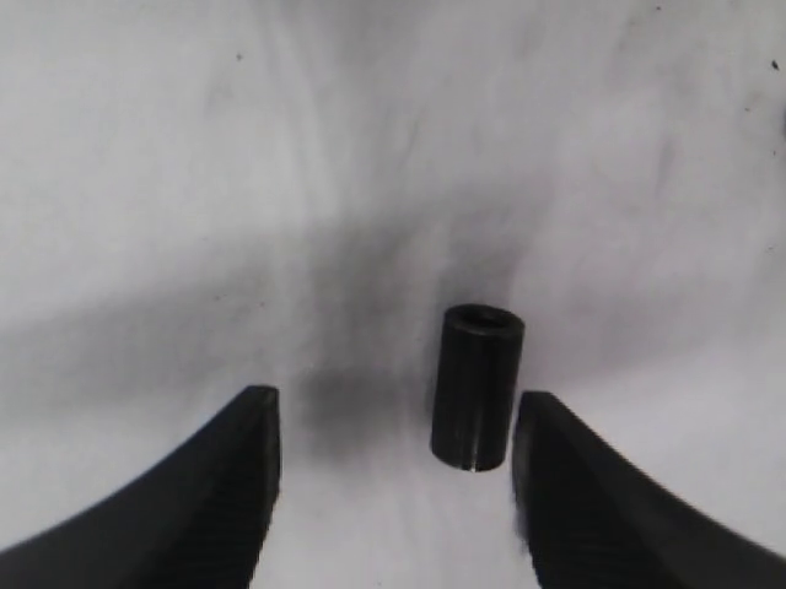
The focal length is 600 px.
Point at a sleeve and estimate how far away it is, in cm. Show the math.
Location: (478, 387)
Edge pixels: (465, 470), (486, 306)
Apparent size = sqrt((486 - 465)**2 + (470 - 306)**2) = 165 px
True size ~ 3.6 cm
Depth = focal length * true size / apparent size = 600 * 3.6 / 165 = 13.1 cm
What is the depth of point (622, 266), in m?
0.143
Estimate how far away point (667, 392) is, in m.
0.158
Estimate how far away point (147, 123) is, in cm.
11.1
